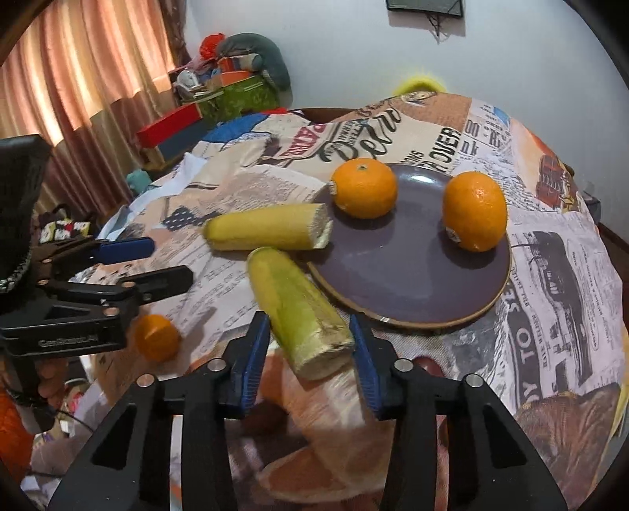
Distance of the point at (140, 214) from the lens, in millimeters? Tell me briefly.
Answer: From the lens, the point at (140, 214) is about 310 millimeters away.
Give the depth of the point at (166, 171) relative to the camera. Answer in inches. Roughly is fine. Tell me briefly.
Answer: The point at (166, 171) has a depth from the camera of 33 inches.
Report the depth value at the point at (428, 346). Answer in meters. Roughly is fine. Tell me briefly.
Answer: The point at (428, 346) appears at a camera distance of 0.14 meters.
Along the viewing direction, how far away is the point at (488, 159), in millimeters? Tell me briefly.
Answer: The range from the camera to the point at (488, 159) is 315 millimeters.
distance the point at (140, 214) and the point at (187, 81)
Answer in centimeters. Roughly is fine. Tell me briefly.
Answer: From the point at (140, 214) to the point at (187, 81) it is 163 centimeters.
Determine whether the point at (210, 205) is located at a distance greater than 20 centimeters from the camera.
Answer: yes
